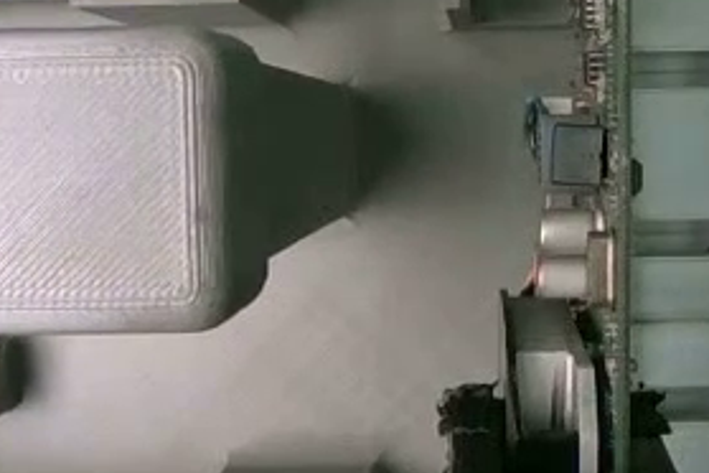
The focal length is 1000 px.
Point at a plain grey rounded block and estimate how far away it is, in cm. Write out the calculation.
Location: (125, 169)
Opposite edges: (142, 28), (147, 331)
Span in the image = sqrt((147 - 142)^2 + (331 - 28)^2) = 303 px
Actual span: about 2.8 cm
Distance = focal length * actual span / span in the image = 1000 * 2.8 / 303 = 9.2 cm
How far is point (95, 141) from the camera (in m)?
0.091
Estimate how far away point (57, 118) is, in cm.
9.1
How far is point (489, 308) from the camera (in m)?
0.234
